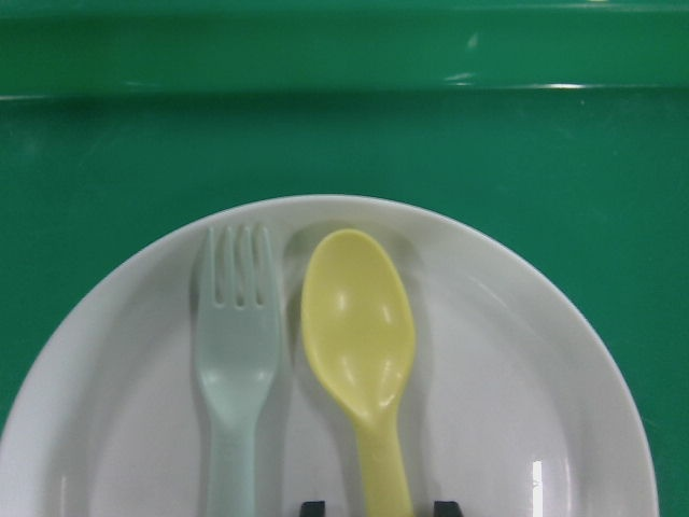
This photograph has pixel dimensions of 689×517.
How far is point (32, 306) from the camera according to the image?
15.5cm

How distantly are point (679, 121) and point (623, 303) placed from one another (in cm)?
6.4

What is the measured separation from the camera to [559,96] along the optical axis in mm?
165

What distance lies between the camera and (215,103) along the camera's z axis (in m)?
0.161

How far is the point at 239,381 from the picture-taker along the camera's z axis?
0.144m

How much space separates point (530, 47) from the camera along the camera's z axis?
150 millimetres

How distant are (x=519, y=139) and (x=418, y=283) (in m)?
0.059

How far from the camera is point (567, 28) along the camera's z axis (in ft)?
0.471

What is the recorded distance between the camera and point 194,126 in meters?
0.160

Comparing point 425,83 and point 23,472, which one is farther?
point 425,83

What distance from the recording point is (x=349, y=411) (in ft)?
0.467

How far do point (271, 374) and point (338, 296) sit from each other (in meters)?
0.030

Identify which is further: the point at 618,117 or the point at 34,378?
the point at 618,117

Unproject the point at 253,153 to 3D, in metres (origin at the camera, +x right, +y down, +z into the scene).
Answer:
(-0.029, -0.035, 0.161)

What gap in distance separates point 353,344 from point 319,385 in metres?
0.018

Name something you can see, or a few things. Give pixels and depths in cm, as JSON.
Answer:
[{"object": "plate", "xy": [535, 478], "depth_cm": 15.1}]

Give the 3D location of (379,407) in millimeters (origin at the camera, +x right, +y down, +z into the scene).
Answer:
(10, 42, 143)
